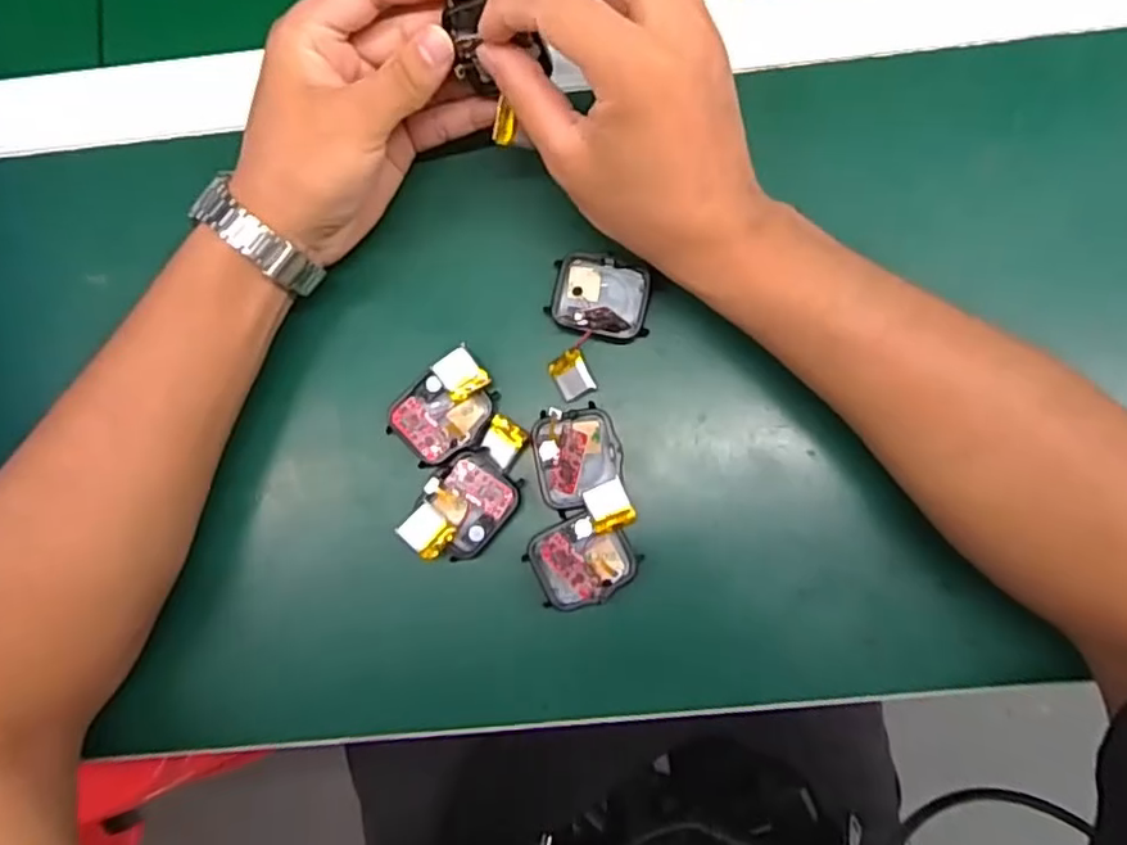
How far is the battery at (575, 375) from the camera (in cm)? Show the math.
Opposite edges: (564, 351), (585, 396)
Actual size ≈ 2.3 cm
Size in the image = √((585 − 564)² + (396 − 351)²) = 50 px
Focal length ≈ 740 px
Distance = focal length × actual size / size in the image = 740 × 2.3 / 50 = 34.0 cm
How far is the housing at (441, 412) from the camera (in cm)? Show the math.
Opposite edges: (409, 447), (487, 371)
Actual size ≈ 5.1 cm
Size in the image = √((487 − 409)² + (447 − 371)²) = 109 px
Distance = focal length × actual size / size in the image = 740 × 5.1 / 109 = 34.6 cm
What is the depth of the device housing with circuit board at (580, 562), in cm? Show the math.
Opposite edges: (538, 581), (627, 539)
Actual size ≈ 4.5 cm
Size in the image = √((627 − 538)² + (581 − 539)²) = 98 px
Distance = focal length × actual size / size in the image = 740 × 4.5 / 98 = 34.0 cm
